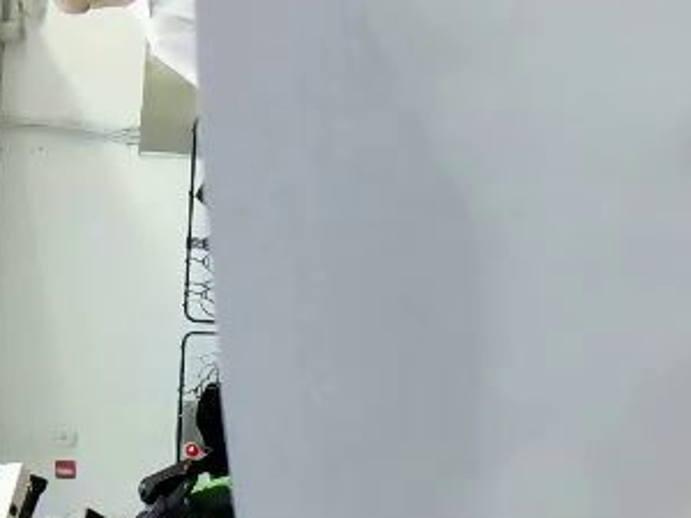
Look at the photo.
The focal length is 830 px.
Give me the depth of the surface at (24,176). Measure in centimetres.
424.4 cm
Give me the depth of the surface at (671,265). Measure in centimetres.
16.9 cm
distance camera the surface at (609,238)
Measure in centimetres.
16.4 cm
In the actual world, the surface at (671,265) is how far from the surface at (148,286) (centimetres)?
426.7 cm
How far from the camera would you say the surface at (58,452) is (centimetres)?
433.3 cm
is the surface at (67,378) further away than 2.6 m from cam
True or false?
true
